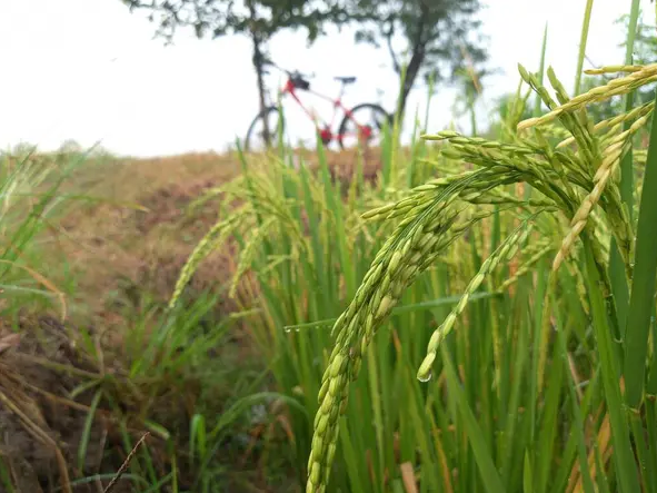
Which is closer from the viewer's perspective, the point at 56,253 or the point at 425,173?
the point at 425,173

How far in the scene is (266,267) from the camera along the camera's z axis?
1.70m

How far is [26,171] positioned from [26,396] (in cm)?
60

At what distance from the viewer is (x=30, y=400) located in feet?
4.77

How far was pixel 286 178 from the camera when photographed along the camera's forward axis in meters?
1.97

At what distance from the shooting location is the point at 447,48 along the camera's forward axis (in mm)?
16050

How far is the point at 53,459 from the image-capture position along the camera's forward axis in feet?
4.88

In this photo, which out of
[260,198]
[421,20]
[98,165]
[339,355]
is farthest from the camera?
[421,20]

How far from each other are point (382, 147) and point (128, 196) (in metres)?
5.03

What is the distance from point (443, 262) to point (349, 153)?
6.37m

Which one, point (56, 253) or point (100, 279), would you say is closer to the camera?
point (56, 253)

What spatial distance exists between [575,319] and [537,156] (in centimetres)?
61

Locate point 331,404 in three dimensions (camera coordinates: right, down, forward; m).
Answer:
(0.00, 0.11, 0.45)

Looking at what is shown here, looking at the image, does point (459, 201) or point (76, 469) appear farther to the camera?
point (76, 469)

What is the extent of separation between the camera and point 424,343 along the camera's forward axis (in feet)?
4.61

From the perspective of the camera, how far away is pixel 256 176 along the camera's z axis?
1971 mm

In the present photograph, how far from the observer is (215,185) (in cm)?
680

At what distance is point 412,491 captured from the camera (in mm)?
1131

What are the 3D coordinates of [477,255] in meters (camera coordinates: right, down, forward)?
(0.29, 0.02, 1.28)

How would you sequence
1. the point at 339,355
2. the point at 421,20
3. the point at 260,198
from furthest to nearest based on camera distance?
1. the point at 421,20
2. the point at 260,198
3. the point at 339,355

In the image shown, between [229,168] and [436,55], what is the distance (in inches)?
406

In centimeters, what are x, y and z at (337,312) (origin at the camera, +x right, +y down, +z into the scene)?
(2, 15, 151)

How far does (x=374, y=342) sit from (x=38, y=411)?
79 cm
